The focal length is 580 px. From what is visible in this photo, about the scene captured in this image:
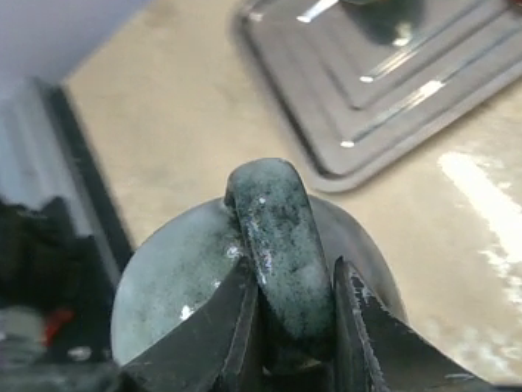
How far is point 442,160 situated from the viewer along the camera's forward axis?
1.458 ft

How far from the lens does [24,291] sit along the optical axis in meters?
0.516

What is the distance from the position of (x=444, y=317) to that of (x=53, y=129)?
51.1 cm

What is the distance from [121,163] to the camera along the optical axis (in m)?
0.631

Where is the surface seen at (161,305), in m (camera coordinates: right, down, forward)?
(-0.027, 0.030, 0.160)

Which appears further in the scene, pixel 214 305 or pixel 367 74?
pixel 367 74

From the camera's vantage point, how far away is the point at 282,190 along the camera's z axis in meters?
0.133

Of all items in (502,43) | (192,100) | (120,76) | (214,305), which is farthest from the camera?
(120,76)

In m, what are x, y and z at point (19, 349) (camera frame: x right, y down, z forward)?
(-0.221, 0.142, 0.548)

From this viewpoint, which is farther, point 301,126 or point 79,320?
point 79,320

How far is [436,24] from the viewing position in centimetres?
49.0

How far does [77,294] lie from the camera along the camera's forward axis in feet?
1.870

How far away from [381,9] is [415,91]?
9.9 cm

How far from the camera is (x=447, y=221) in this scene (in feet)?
1.396

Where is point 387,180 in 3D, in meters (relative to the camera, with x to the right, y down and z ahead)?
(0.102, -0.012, 0.463)

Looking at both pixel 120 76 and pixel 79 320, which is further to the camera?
pixel 120 76

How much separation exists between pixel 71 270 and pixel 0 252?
0.093 m

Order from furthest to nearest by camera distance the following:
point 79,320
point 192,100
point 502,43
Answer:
point 192,100 > point 79,320 > point 502,43

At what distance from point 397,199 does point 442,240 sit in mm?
51

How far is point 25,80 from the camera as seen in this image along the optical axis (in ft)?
2.473

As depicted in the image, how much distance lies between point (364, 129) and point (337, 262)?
36.6 centimetres

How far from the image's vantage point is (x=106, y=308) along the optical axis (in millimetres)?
551
